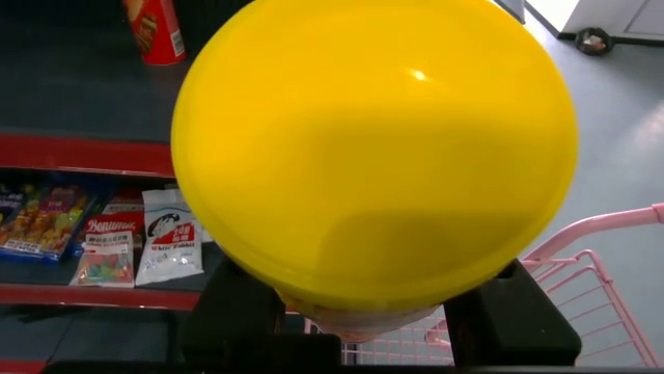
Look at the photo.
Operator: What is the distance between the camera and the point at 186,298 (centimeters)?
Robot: Depth: 71.6 cm.
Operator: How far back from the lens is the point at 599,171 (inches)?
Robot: Estimated at 74.1 in.
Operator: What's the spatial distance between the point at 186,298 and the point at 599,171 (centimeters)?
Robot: I'd say 216.7 cm.
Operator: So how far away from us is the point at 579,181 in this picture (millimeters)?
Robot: That's 1816 mm.
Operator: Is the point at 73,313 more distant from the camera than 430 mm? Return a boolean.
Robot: True
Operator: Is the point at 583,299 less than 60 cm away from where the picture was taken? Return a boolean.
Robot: False
